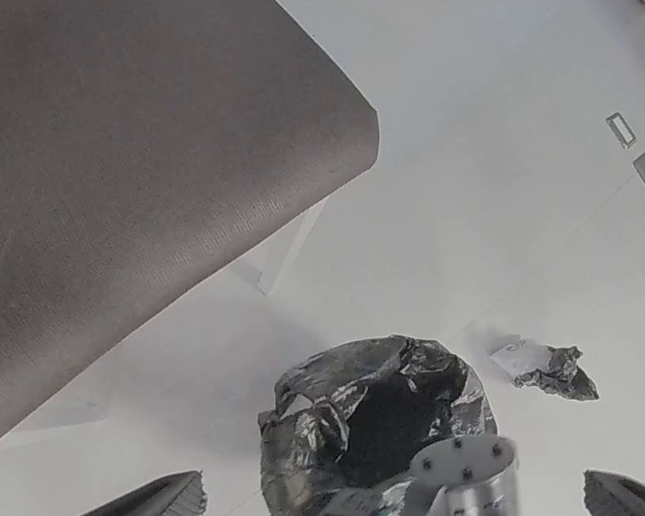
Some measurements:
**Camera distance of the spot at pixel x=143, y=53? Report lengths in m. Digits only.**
0.246

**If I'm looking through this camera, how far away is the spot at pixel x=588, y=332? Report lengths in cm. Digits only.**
81.1

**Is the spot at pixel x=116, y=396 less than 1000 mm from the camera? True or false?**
true

